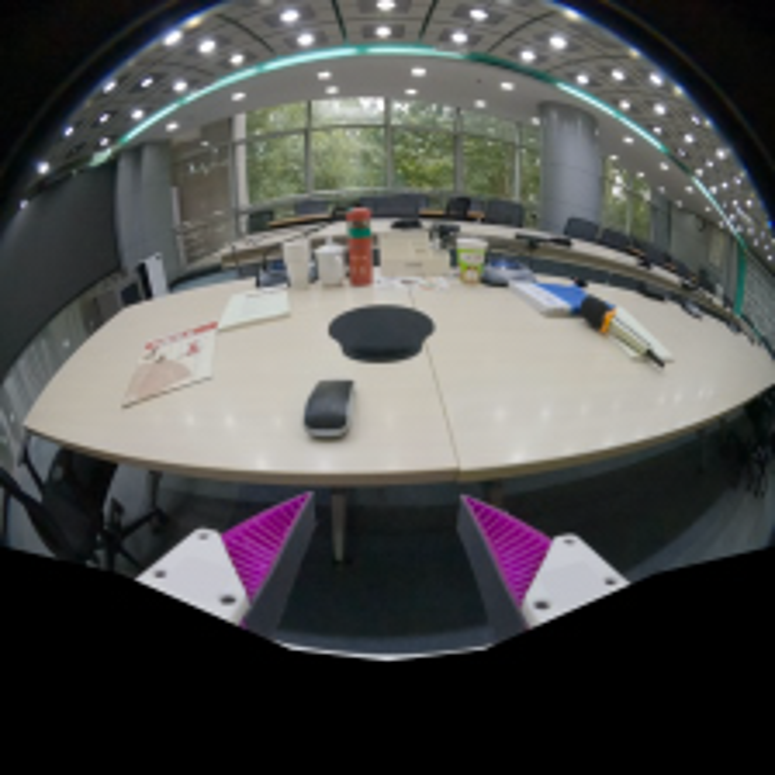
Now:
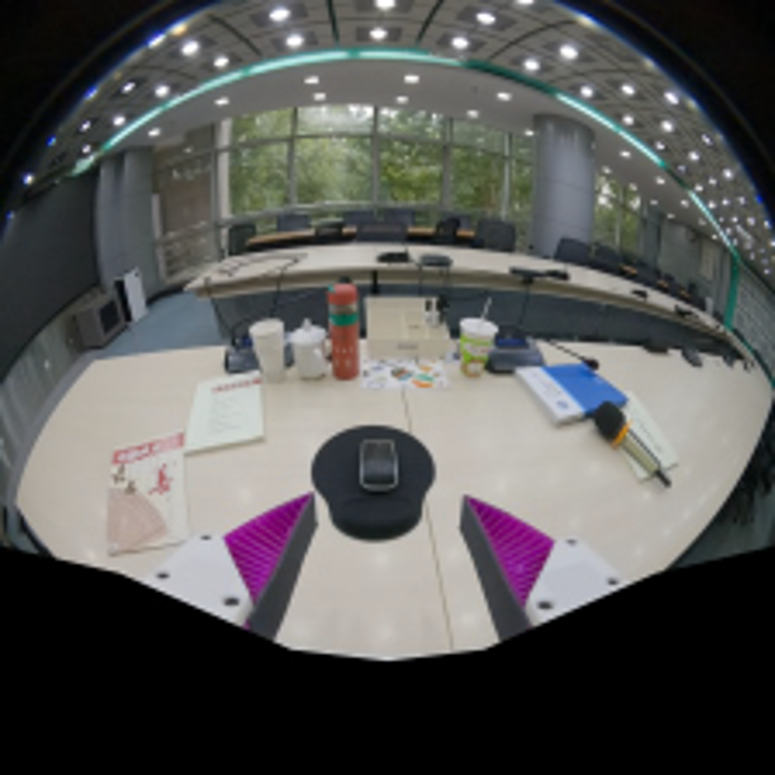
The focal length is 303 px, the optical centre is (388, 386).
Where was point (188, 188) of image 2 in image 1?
[205, 181]
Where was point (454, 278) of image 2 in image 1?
hidden
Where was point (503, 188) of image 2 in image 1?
[515, 176]
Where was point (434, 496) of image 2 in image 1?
[433, 343]
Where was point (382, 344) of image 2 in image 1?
[392, 263]
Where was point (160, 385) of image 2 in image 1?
[195, 304]
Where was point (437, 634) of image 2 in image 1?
[437, 428]
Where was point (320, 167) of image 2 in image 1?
[334, 161]
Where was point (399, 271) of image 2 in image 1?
hidden
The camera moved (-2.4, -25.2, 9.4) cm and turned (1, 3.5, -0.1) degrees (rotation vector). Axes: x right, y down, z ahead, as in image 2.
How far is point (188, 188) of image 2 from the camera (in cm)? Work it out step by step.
In image 1: (205, 181)
Lens distortion: too large to triangulate
Depth by eye: about 342.8 cm
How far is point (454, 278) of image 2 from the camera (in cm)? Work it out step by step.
In image 1: hidden, so can't triangulate
Depth by eye: about 176.3 cm
